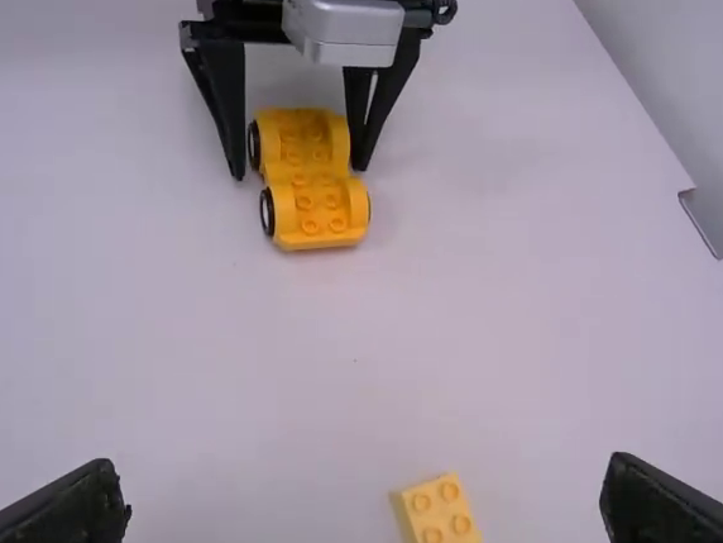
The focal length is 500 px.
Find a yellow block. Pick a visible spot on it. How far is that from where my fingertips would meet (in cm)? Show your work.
Where the fingertips would meet: pixel (362, 485), depth ~ 9.5 cm
Yellow block: pixel (431, 511), depth ~ 23.6 cm
Ahead = object depth - fingertip depth = 23.6 - 9.5 = 14.1 cm
Right of the fingertips ~ 3.4 cm
Down from the fingertips ~ 6.5 cm
Distance = sqrt(ahead**2 + right**2 + down**2) = sqrt(14.1**2 + 3.4**2 + 6.5**2) = 15.9 cm
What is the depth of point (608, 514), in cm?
9.3
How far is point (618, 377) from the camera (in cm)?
32.1
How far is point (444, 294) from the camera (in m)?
0.309
